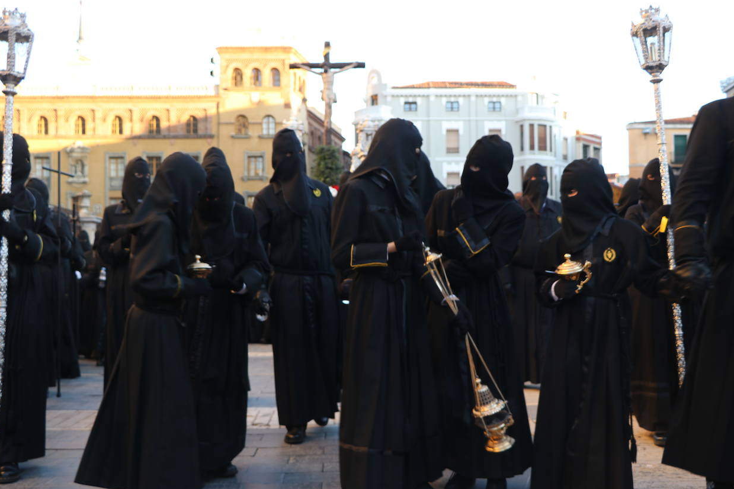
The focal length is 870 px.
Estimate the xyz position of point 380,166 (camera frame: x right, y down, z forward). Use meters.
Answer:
(0.08, -0.48, 5.29)

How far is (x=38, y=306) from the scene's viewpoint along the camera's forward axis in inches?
259

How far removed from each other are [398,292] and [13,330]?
2982 mm

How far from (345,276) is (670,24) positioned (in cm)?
332

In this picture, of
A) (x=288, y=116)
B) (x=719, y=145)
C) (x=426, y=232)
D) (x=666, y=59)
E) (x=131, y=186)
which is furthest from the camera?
(x=288, y=116)

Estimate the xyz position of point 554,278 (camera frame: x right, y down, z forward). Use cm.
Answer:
(119, 22, 547)

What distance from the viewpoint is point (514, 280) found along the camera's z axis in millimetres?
10136

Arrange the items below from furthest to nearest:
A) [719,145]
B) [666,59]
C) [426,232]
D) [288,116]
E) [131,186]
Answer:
[288,116], [131,186], [666,59], [426,232], [719,145]

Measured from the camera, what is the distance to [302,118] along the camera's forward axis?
68.1 meters

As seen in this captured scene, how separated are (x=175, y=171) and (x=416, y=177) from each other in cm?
158

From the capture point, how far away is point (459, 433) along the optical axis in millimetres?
5481

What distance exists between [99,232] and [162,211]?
478cm

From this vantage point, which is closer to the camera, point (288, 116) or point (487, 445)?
point (487, 445)

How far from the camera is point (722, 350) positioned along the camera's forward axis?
476cm

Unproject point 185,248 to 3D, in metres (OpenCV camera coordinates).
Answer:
(-1.17, 0.03, 5.58)

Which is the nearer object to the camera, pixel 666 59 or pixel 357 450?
pixel 357 450

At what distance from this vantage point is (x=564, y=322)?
5.44 m

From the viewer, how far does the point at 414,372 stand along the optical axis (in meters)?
5.33

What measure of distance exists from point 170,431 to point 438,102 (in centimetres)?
6751

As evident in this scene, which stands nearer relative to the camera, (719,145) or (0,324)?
(719,145)

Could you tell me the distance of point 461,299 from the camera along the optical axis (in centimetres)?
566

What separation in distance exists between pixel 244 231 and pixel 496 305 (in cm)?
201

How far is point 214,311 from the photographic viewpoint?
6188 mm
